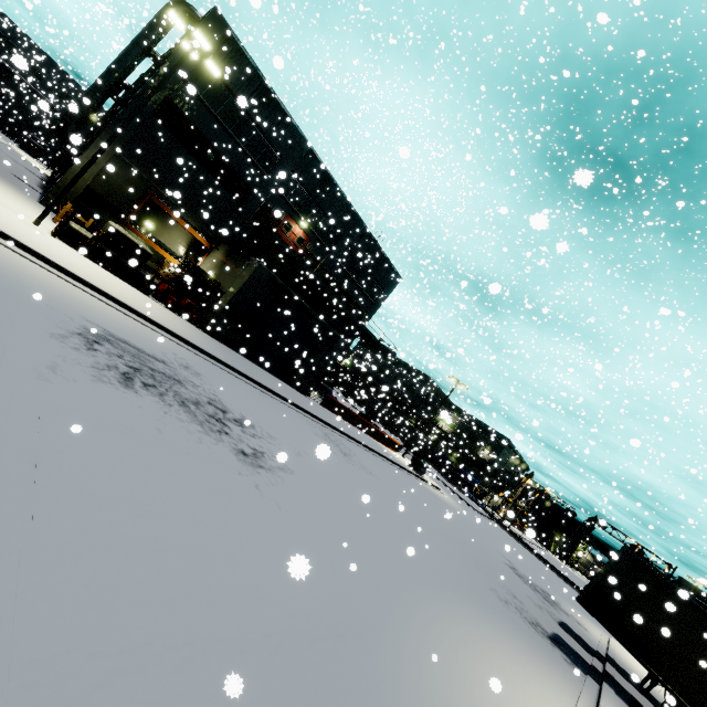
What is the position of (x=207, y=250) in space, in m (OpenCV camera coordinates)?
(-10.42, -7.35, 25.16)

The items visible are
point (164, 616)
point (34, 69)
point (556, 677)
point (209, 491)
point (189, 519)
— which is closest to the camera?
point (164, 616)

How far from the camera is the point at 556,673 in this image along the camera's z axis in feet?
34.0

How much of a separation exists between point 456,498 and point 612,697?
1251 inches

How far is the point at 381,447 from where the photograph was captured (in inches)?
1199

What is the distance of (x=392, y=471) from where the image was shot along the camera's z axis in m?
24.5

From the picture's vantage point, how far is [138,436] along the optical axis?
6055 millimetres

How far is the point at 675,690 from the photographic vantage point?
1121cm

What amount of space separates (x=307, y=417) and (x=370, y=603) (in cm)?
1350

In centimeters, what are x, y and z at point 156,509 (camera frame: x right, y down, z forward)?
(-265, 210, 476)

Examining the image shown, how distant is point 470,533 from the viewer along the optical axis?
23969 millimetres

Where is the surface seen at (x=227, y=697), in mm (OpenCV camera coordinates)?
(-1152, 3133, 3219)

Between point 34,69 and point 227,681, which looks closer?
point 227,681

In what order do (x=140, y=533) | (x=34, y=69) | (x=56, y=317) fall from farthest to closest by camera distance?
(x=34, y=69)
(x=56, y=317)
(x=140, y=533)

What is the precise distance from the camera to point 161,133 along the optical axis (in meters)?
21.2

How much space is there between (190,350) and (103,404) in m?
8.46

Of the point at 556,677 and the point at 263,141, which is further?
the point at 263,141

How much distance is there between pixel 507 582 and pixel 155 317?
66.9ft

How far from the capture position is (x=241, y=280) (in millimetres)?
19719

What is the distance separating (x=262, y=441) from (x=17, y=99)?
86.5m

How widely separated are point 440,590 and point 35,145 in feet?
260

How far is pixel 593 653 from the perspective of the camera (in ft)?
55.2

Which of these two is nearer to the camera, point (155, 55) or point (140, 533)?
point (140, 533)
